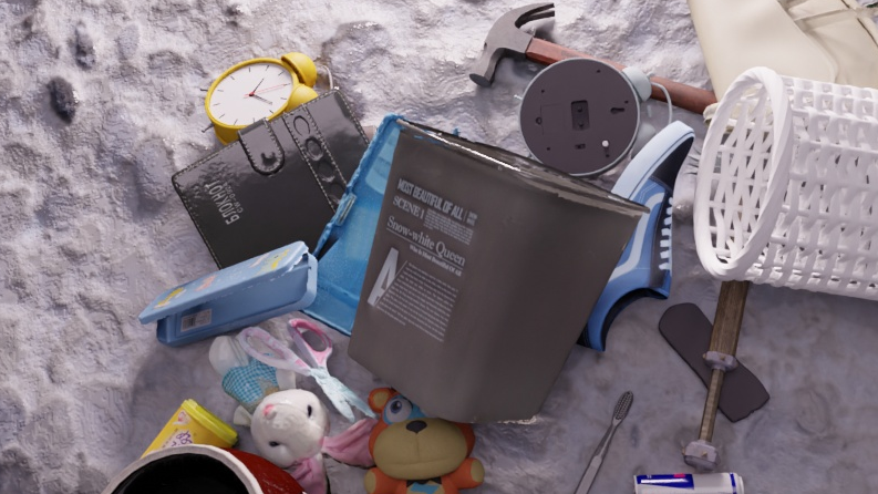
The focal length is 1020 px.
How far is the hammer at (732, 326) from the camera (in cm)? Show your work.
Edge pixels: (714, 153), (689, 466)
Physical size across the view ≈ 29.8 cm
Size in pixels = √((714 - 689)² + (466 - 153)²) = 314 px
Depth = focal length × physical size / size in pixels = 1020 × 29.8 / 314 = 96.8 cm
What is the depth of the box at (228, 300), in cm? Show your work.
Edge pixels: (143, 323), (317, 260)
Physical size across the view ≈ 18.9 cm
Size in pixels = √((317 - 143)² + (323 - 260)²) = 185 px
Depth = focal length × physical size / size in pixels = 1020 × 18.9 / 185 = 104.2 cm
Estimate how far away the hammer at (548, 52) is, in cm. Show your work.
Edge pixels: (472, 69), (717, 99)
Physical size across the view ≈ 26.5 cm
Size in pixels = √((717 - 472)² + (99 - 69)²) = 247 px
Depth = focal length × physical size / size in pixels = 1020 × 26.5 / 247 = 109.4 cm
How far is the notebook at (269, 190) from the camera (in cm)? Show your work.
Edge pixels: (196, 230), (368, 137)
Physical size across the view ≈ 21.0 cm
Size in pixels = √((368 - 196)² + (230 - 137)²) = 196 px
Depth = focal length × physical size / size in pixels = 1020 × 21.0 / 196 = 109.3 cm
